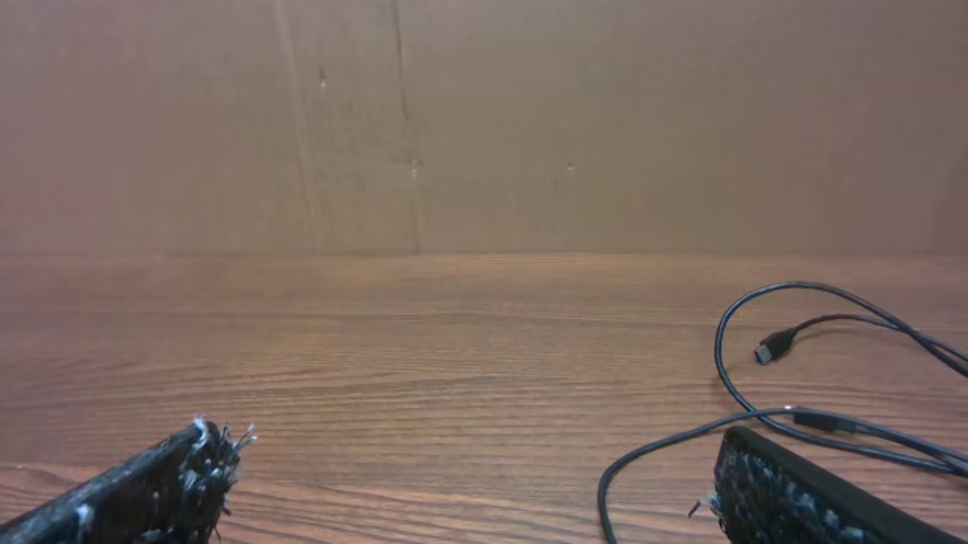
You're trying to reach the small plug near [778, 342]. Move left or right?
right
Along the gripper's forward direction, how far do the fingertips have left to the small plug near [778, 342], in centimeters?
27.9
